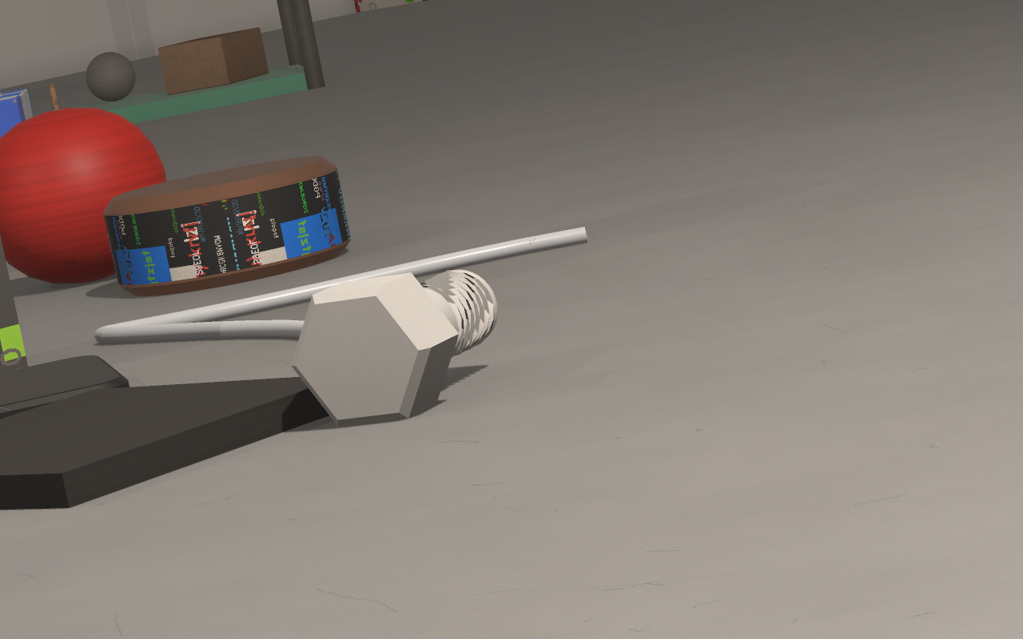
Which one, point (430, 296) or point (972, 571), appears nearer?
point (972, 571)

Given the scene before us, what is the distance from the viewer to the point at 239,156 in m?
1.782

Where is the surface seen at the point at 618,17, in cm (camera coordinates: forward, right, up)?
(277.7, 9.7, 27.3)

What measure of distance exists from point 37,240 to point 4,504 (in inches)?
18.99

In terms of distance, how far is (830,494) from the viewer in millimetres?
528

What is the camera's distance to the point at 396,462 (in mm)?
643

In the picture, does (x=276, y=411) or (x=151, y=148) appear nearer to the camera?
(x=276, y=411)

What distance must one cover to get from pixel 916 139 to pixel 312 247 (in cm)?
22.7

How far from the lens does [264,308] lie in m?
0.967

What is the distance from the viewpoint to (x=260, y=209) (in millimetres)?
1065

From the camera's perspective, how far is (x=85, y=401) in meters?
0.773

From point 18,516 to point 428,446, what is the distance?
0.091m

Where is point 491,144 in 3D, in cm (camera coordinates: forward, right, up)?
(150.4, -1.0, 8.6)

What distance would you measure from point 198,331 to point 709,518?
0.415m

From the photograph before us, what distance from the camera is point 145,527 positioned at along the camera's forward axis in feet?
2.043

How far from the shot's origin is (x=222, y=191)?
1.063m
